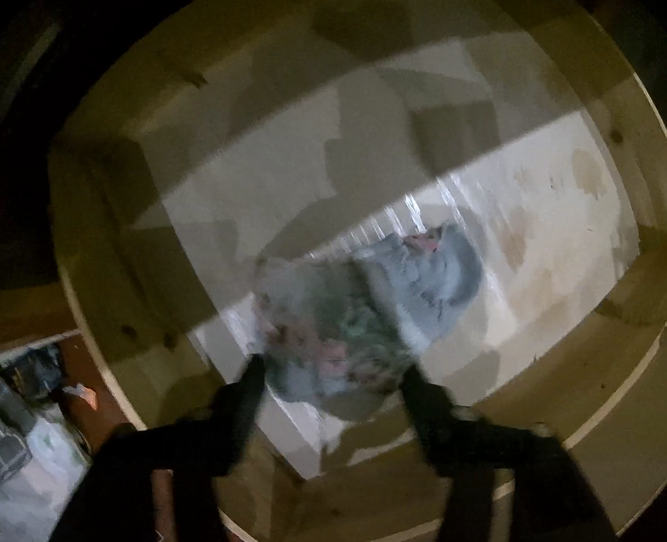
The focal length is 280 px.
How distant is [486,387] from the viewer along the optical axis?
0.142 meters

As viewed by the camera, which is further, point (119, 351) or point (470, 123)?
point (470, 123)

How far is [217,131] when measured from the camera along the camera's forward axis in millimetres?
140

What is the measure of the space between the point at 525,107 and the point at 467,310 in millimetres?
140

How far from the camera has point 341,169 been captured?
0.457 ft

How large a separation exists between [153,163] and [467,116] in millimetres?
192

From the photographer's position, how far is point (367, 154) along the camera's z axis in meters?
0.138

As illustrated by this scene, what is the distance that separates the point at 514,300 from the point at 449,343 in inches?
1.88

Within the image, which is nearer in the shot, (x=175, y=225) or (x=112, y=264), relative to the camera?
(x=112, y=264)

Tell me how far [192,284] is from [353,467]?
0.153m

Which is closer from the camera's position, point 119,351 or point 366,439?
point 119,351

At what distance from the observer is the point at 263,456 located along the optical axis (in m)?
0.139

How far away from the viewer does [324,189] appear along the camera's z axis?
0.140 m

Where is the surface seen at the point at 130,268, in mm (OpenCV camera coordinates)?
(-114, -3, 128)

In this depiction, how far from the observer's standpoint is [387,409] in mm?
148

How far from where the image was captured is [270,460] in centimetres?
14.4

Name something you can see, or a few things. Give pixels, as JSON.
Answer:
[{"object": "open wooden drawer", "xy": [574, 388]}, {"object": "crumpled patterned grey-green underwear", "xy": [333, 338]}]

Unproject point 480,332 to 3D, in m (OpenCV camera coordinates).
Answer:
(0.084, 0.034, 0.140)
